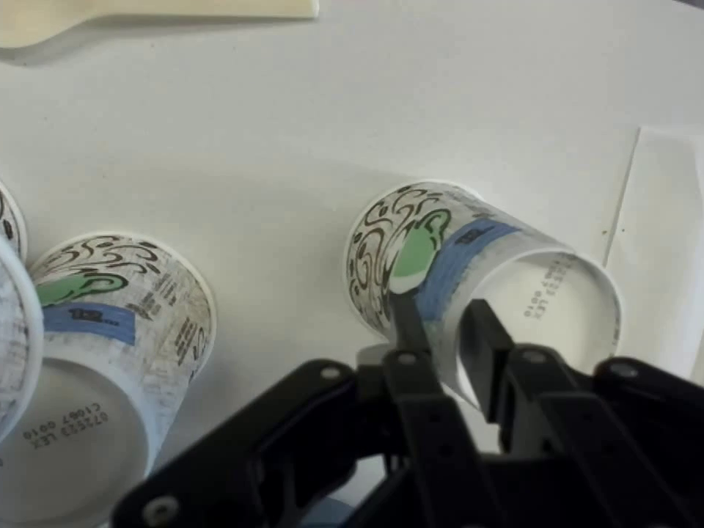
is pixel x=415, y=465 further away than 0.2 m from cam
Reply YES or NO. Answer: NO
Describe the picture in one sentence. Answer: A black gripper reaches toward a patterned paper cup on a white surface, with more cups at the left and part of a pale utensil at the top.
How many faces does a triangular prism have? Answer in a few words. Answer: Five faces
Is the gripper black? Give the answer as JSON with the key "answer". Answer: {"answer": "yes"}
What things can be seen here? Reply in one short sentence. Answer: There are paper cups, part of a pale utensil, a flat white item and a black gripper on or above a white surface.
Which of the two, pixel x=439, y=412 or pixel x=489, y=190, is further from the camera? Answer: Pixel x=489, y=190 is further.
